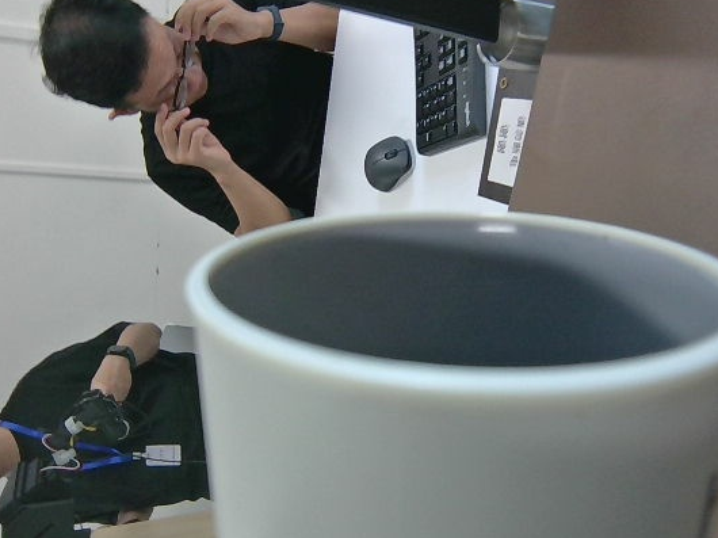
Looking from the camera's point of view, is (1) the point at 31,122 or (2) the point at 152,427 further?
(1) the point at 31,122

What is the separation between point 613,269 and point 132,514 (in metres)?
1.678

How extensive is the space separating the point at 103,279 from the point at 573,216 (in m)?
2.104

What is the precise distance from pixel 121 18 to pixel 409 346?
3.261 feet

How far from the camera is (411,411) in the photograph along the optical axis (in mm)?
76

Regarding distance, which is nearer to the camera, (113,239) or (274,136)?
(274,136)

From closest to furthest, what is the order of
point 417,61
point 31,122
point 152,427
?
point 417,61, point 152,427, point 31,122

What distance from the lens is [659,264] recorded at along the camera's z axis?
14.4cm

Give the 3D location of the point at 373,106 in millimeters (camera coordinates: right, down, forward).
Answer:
(23, -256, 986)

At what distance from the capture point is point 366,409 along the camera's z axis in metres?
0.078

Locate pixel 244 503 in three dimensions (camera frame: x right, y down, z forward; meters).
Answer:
(-0.017, 0.034, 0.092)

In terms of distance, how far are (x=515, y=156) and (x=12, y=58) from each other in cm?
191.4

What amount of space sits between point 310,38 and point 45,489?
0.950m

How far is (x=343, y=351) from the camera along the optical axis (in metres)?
0.138

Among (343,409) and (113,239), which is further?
(113,239)

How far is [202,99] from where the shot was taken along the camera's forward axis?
1.162m

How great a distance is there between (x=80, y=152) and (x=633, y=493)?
7.430 ft

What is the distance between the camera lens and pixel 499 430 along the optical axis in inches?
2.98

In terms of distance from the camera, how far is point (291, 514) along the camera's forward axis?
0.086 meters

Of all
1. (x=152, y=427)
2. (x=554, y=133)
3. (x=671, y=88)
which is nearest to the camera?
(x=671, y=88)

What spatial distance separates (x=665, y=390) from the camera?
116mm

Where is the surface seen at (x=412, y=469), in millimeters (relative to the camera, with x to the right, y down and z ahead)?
(7, 24, 76)

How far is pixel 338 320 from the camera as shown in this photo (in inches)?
5.42
